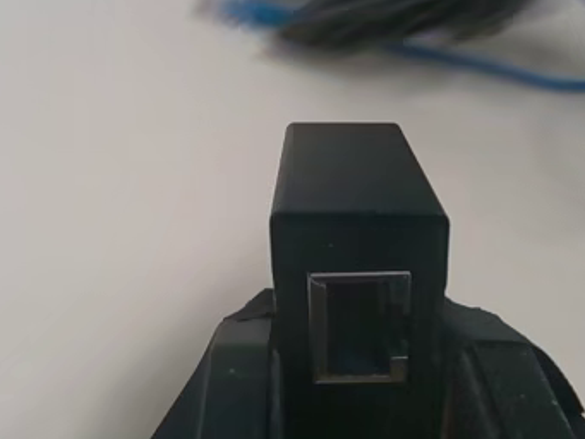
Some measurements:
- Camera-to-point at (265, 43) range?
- about 27.3 cm
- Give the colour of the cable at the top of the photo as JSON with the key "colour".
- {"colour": "blue"}
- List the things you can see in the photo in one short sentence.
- A black device with a square, shiny-rimmed opening is in front of a pale surface, with a blurry blue cable and a dark object at the top.
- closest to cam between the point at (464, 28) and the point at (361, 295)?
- the point at (361, 295)
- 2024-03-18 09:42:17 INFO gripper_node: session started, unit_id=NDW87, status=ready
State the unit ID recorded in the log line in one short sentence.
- The unit ID is NDW87.
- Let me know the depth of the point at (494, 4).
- about 24.9 cm
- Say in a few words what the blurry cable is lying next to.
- A blurry dark object
